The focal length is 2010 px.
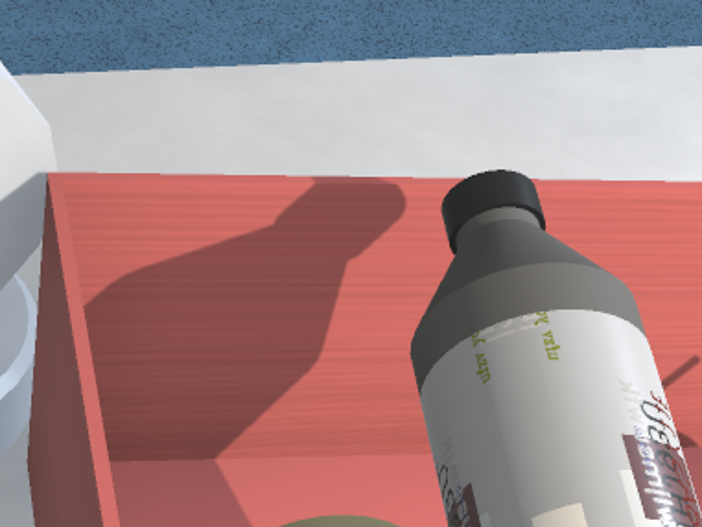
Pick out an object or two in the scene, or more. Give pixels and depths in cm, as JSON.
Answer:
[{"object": "bottle", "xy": [564, 487], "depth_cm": 51.6}]

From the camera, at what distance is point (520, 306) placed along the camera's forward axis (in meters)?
0.55

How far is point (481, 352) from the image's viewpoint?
1.798 ft

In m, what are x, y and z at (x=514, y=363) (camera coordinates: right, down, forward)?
(0.044, 0.027, 0.541)

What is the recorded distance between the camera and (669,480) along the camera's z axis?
52.6cm

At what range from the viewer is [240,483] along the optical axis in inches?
27.49

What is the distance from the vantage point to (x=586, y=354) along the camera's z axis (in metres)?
0.54

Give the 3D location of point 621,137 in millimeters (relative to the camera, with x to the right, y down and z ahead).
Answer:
(127, -59, 943)

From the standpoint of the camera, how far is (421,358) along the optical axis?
0.57 metres

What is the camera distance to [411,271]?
675 mm

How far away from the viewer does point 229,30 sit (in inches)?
103.26
